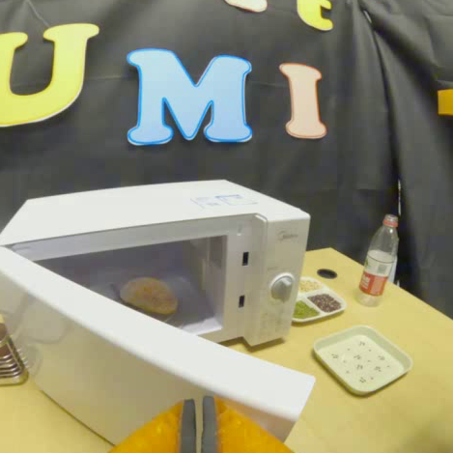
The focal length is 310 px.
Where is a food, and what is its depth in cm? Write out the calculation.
Location: (149, 296)
Edges: (124, 283), (176, 307)
Size in pixels = sqrt((176 - 124)**2 + (307 - 283)**2) = 57 px
Physical size ~ 11.4 cm
Distance from the camera = focal length * physical size / size in pixels = 310 * 11.4 / 57 = 62.0 cm
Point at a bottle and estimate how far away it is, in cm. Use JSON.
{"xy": [378, 261], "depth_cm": 59.8}
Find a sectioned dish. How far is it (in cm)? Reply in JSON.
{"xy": [319, 302], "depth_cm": 66.0}
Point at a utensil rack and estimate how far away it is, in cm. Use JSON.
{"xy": [0, 355], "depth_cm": 39.5}
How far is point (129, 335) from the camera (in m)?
0.17
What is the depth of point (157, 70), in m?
0.64
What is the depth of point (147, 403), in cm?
18.5
